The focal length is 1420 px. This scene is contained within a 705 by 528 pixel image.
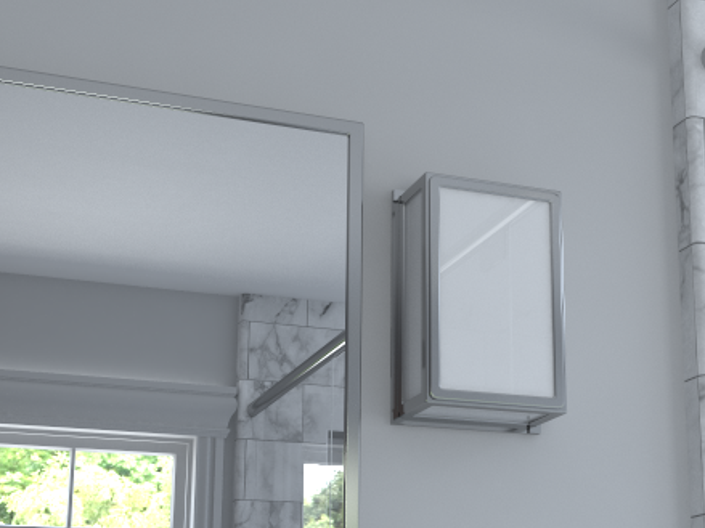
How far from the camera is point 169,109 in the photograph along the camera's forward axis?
1.52 metres

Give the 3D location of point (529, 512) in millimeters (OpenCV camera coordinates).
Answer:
(194, 274, 1547)

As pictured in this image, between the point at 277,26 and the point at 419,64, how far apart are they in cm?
17

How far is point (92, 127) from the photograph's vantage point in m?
1.49

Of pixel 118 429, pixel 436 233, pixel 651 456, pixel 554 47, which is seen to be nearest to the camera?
pixel 118 429

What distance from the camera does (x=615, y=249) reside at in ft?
5.51

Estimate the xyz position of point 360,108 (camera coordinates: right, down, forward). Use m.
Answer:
(0.01, -0.17, 1.62)

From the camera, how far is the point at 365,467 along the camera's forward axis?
1.50 meters

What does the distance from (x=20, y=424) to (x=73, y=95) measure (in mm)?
343

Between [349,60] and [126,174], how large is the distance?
305mm

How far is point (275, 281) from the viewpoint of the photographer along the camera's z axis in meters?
1.50

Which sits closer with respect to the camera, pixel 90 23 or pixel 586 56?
pixel 90 23

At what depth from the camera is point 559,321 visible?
1522mm

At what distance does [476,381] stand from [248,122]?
14.5 inches

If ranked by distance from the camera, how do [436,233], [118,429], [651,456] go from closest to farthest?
[118,429]
[436,233]
[651,456]

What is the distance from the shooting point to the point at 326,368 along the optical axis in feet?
4.90

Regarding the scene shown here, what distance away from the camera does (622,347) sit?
5.39 feet

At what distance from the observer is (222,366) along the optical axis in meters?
1.46

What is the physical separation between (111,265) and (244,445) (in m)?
0.22

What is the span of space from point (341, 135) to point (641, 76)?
1.39ft

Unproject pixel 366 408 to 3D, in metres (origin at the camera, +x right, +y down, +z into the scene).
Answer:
(0.02, 0.15, 1.52)

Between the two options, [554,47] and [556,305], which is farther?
[554,47]

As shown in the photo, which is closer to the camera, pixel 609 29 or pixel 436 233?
pixel 436 233
